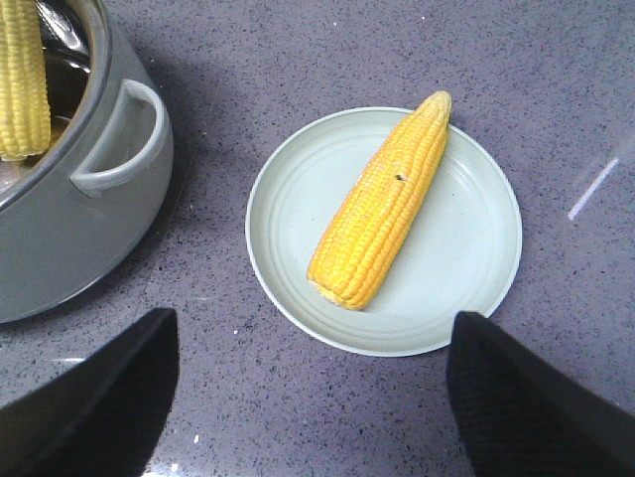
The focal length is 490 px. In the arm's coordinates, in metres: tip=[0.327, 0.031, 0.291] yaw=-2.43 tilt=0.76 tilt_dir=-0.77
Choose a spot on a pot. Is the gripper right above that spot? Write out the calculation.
Pot: at (86, 203)
Spot straight below the gripper: (336, 399)
Gap right in the image ≈ -0.143 m
Gap up in the image ≈ 0.101 m
Image right, in the arm's axes = (cos(yaw), sin(yaw)) = (cos(-2.43), sin(-2.43)) = (-0.757, -0.653)
Image up, in the arm's axes = (-sin(yaw), cos(yaw)) = (0.653, -0.757)
Move = gap right · image right + gap up · image up = -0.143 · (-0.757, -0.653) + 0.101 · (0.653, -0.757) = (0.174, 0.017) m
Target = tip + move = (0.327, 0.031) + (0.174, 0.017) = (0.501, 0.048) m
Distance to move = √(0.174² + 0.017²) = 0.175 m
Lined up (within 0.02 m)? 0.175 ≥ 0.02, so no
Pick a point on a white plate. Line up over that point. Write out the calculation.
White plate: at (454, 263)
Spot straight below the gripper: (336, 399)
Gap right in the image ≈ 0.085 m
Gap up in the image ≈ 0.093 m
Image right, in the arm's axes = (cos(yaw), sin(yaw)) = (cos(-2.43), sin(-2.43)) = (-0.757, -0.653)
Image up, in the arm's axes = (-sin(yaw), cos(yaw)) = (0.653, -0.757)
Move = gap right · image right + gap up · image up = 0.085 · (-0.757, -0.653) + 0.093 · (0.653, -0.757) = (-0.004, -0.126) m
Target = tip + move = (0.327, 0.031) + (-0.004, -0.126) = (0.323, -0.095) m
Distance to move = √((-0.004)² + (-0.126)²) = 0.126 m
Lined up before moving (within 0.02 m)? 0.126 ≥ 0.02, so no
